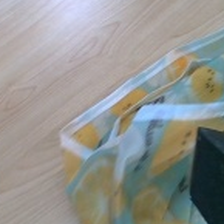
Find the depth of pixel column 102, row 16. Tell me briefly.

Around 320 mm.

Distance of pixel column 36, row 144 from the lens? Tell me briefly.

It's 248 mm away.

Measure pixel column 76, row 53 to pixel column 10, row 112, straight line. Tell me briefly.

The distance is about 79 mm.

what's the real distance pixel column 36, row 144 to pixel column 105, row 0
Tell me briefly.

163 mm

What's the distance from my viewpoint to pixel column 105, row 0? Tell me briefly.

Close to 331 mm.

